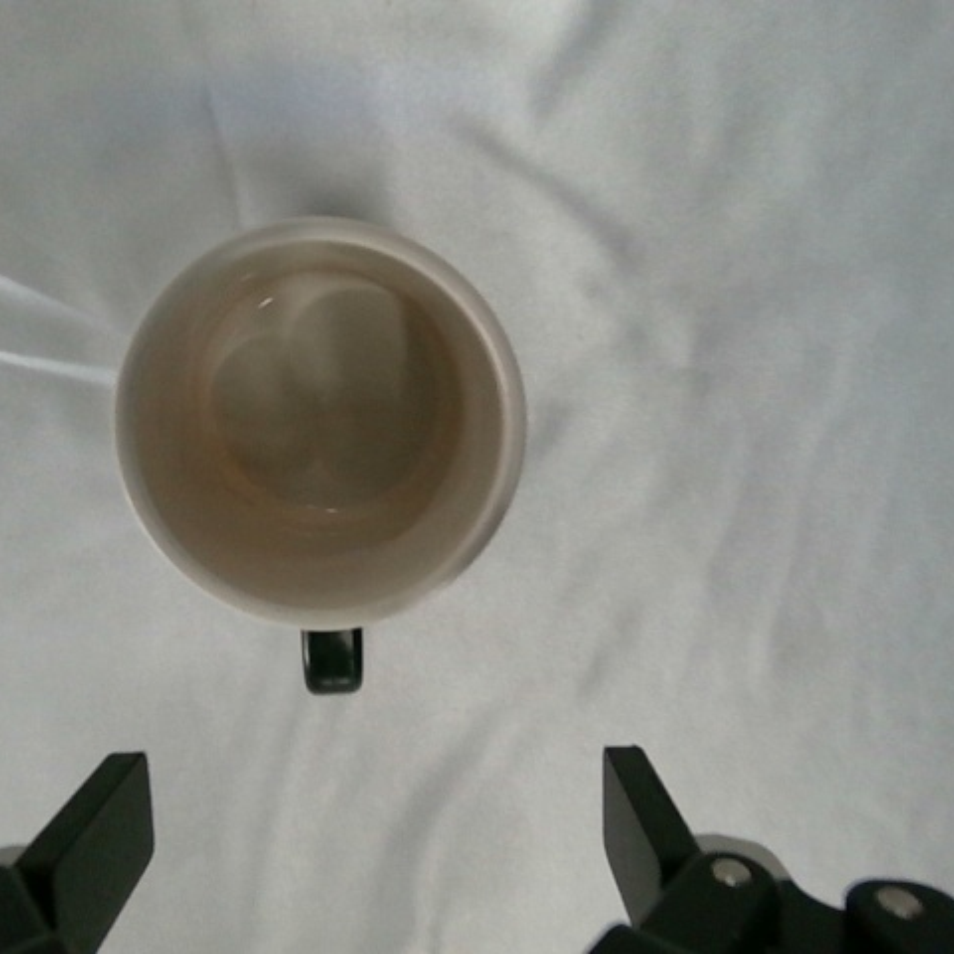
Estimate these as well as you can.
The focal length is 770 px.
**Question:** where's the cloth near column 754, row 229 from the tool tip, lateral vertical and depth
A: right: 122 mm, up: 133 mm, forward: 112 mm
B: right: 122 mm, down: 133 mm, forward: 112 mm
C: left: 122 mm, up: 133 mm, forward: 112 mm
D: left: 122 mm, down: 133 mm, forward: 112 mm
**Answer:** A

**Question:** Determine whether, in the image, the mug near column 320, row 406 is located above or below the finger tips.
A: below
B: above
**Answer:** B

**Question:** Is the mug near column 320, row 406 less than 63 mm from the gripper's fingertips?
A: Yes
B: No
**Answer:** B

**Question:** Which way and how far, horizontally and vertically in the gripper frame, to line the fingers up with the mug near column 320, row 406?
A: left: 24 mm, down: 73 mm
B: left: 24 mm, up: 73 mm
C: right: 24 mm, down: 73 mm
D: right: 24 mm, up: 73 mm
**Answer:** B

